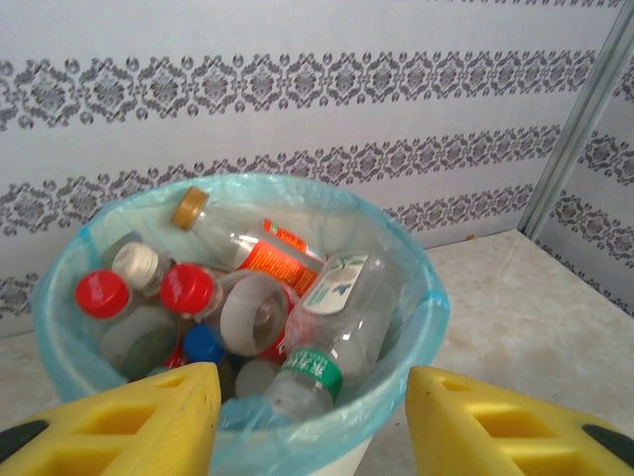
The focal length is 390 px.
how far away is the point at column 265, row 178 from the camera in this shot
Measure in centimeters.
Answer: Roughly 38.5 cm.
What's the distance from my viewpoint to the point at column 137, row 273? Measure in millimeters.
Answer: Depth: 281 mm.
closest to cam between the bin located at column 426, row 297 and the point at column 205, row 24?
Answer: Looks like the bin located at column 426, row 297.
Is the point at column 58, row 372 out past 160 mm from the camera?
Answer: yes
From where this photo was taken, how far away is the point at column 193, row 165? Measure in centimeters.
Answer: 52.6 cm from the camera.
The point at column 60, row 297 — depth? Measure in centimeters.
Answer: It's 24.3 cm away.
